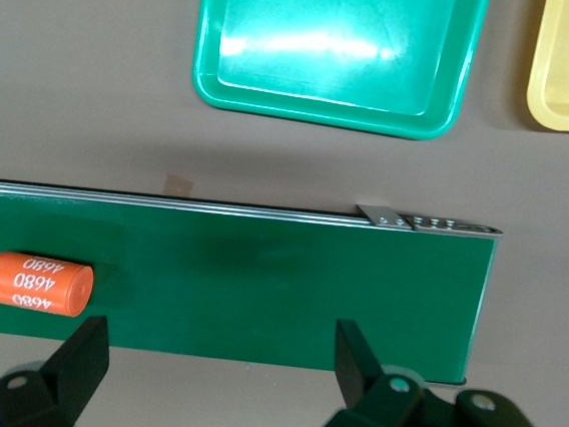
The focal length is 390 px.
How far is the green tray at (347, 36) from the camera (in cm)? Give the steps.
Actual span ≈ 24.9 cm
Edges: (202, 11), (475, 44)
Apparent span = √((475 - 202)² + (44 - 11)²) = 275 px
Depth = focal length × actual span / apparent span = 390 × 24.9 / 275 = 35.3 cm
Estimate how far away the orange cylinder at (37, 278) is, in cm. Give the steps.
Actual span ≈ 4.6 cm
Edges: (32, 309), (41, 257)
Apparent span = √((41 - 32)² + (309 - 257)²) = 53 px
Depth = focal length × actual span / apparent span = 390 × 4.6 / 53 = 33.8 cm
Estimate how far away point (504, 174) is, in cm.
39.2
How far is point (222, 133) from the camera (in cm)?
39.9
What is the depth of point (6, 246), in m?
0.365
